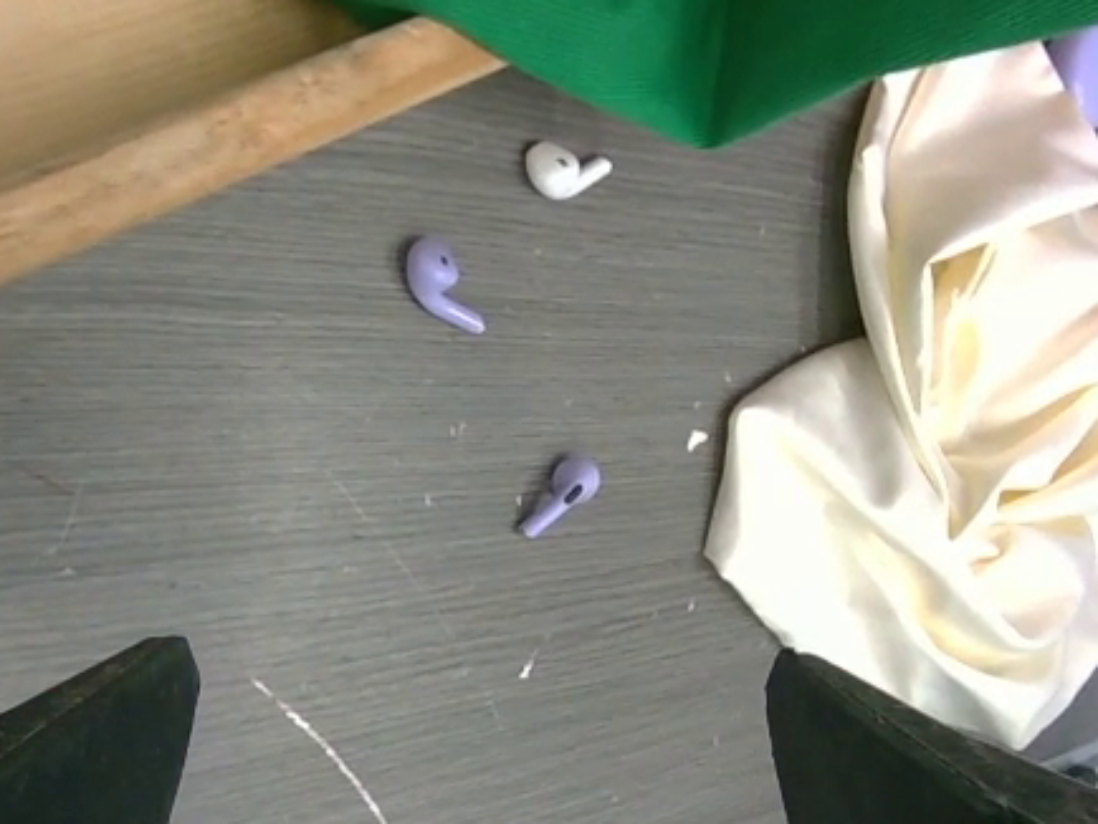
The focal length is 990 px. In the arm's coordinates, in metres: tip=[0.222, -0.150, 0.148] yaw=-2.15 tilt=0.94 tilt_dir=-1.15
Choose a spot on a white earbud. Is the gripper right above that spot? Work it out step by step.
White earbud: at (560, 178)
Going straight down, the gripper lands at: (172, 554)
Error right in the picture ≈ 0.116 m
Error up in the picture ≈ 0.108 m
Picture right, in the arm's axes = (cos(yaw), sin(yaw)) = (cos(-2.15), sin(-2.15)) = (-0.547, -0.837)
Picture up, in the arm's axes = (-sin(yaw), cos(yaw)) = (0.837, -0.547)
Move = error right · picture right + error up · picture up = 0.116 · (-0.547, -0.837) + 0.108 · (0.837, -0.547) = (0.027, -0.156) m
Goal = tip + move = (0.222, -0.150) + (0.027, -0.156) = (0.249, -0.306) m
Length of the move = √(0.027² + (-0.156)²) = 0.158 m
Lined up (within 0.02 m)? 0.158 ≥ 0.02, so no
